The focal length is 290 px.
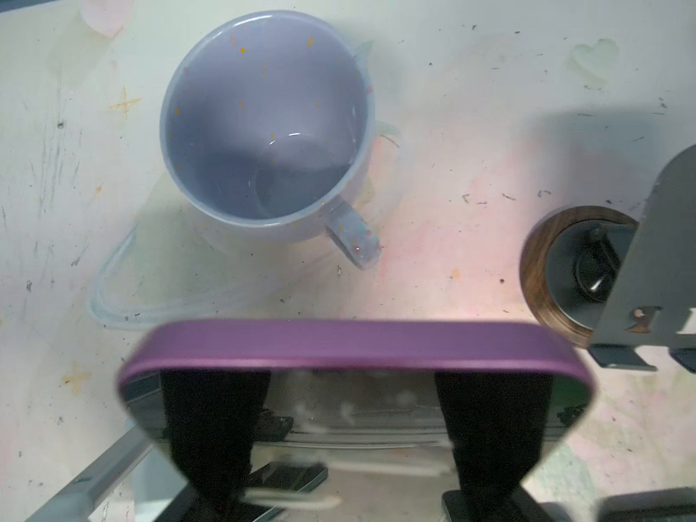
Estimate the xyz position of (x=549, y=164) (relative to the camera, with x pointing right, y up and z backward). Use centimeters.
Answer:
(15.0, 6.6, -22.4)

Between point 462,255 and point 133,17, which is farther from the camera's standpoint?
point 133,17

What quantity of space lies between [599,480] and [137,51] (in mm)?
476

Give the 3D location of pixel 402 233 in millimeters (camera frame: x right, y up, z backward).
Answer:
(41, 18, -222)

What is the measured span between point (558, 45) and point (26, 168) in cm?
45.4

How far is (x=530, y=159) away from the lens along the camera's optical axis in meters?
0.226

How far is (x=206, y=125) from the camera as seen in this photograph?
0.189 metres

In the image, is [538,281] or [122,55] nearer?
[538,281]

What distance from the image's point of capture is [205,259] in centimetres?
23.1

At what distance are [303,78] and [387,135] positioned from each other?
3.03 inches

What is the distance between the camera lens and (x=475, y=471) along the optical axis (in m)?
0.061

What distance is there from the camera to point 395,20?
26.1 centimetres

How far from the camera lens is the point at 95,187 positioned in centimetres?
25.4

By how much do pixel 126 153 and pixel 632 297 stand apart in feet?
1.186

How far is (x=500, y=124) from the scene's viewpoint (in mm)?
234

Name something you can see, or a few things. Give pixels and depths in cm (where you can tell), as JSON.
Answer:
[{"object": "pale lilac ceramic mug", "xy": [268, 126], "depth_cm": 22.1}, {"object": "purple-cased smartphone", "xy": [350, 346]}]

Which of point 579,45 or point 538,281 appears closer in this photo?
point 538,281

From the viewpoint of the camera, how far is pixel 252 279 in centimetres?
22.4
